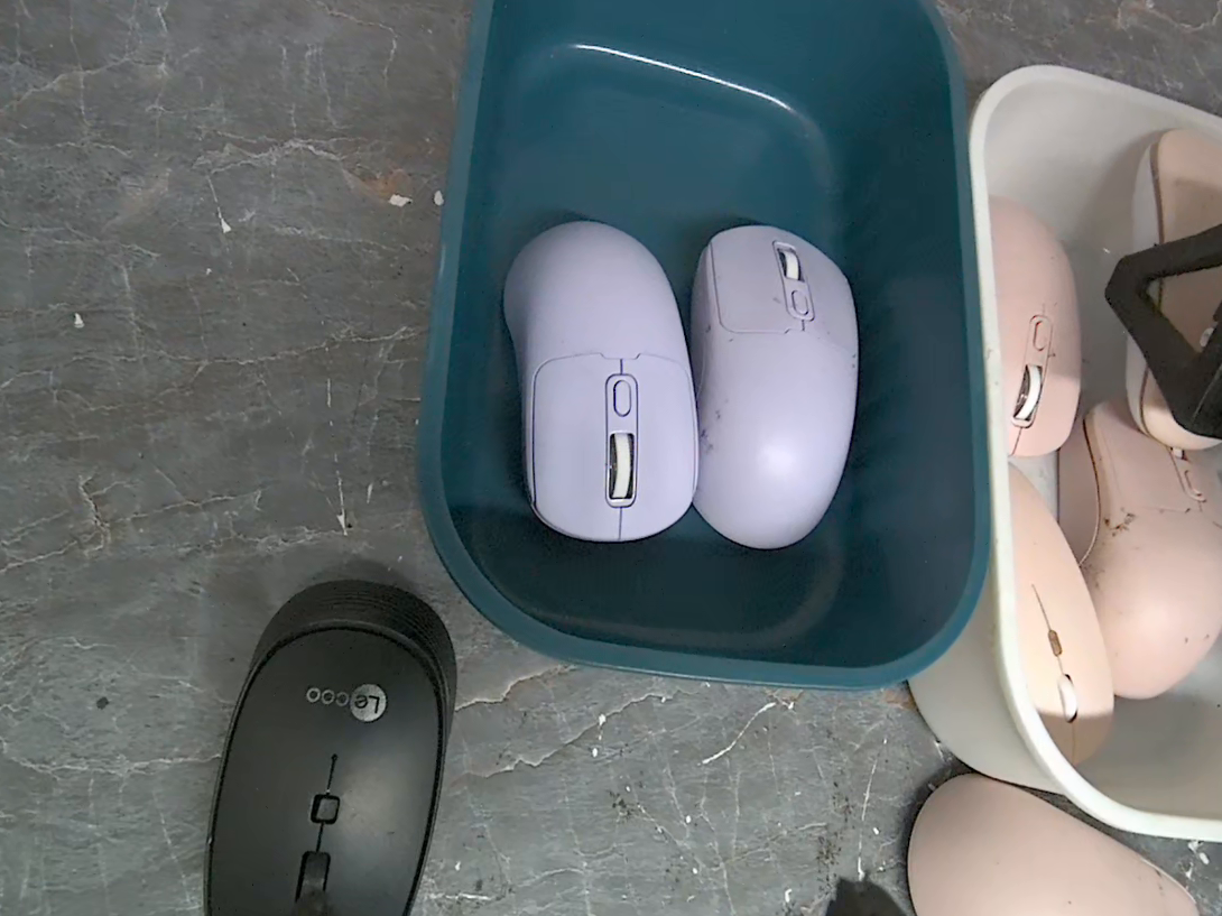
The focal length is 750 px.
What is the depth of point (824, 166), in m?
0.314
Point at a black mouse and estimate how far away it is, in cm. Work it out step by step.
Pixel: (343, 710)
Endpoints: (225, 754), (437, 793)
Span in the image = √((437 - 225)² + (793 - 754)²) = 216 px
Actual span ≈ 5.6 cm
Depth = focal length · actual span / span in the image = 750 · 5.6 / 216 = 19.4 cm
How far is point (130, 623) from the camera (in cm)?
22.3
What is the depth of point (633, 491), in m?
0.239
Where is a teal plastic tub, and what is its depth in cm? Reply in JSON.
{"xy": [710, 61], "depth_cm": 30.5}
